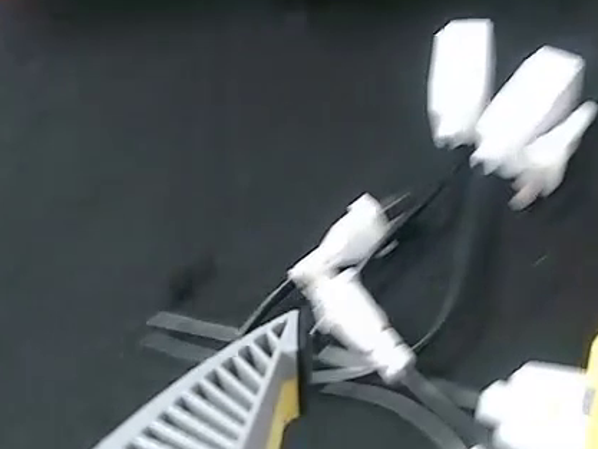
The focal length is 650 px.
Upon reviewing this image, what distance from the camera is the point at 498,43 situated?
31.3cm

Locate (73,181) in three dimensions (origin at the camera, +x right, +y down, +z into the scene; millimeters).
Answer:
(-109, -21, 325)

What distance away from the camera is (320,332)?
0.249 metres

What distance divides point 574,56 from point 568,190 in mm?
78

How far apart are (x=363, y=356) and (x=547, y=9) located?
203mm

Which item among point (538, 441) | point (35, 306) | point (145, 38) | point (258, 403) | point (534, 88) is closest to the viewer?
point (258, 403)

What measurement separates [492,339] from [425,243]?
1.88 inches

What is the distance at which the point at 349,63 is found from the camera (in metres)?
0.328

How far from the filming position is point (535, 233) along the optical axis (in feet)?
0.821

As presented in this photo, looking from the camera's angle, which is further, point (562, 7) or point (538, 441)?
point (562, 7)

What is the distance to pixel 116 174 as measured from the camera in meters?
0.322

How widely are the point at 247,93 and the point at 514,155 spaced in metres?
0.141

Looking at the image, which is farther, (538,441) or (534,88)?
(534,88)

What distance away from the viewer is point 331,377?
9.34 inches

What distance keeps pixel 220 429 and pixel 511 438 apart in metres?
0.130

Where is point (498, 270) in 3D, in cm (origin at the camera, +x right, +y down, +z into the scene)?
(7.6, 1.8, 24.5)

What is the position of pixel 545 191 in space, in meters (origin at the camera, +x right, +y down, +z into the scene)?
(0.100, -0.013, 0.259)

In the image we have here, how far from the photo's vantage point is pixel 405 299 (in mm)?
248

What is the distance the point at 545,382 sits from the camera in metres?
0.214

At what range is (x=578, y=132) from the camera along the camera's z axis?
0.844 feet

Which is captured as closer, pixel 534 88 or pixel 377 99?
pixel 534 88

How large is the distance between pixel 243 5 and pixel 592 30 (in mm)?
190

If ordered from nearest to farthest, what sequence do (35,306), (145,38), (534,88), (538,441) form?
(538,441)
(534,88)
(35,306)
(145,38)
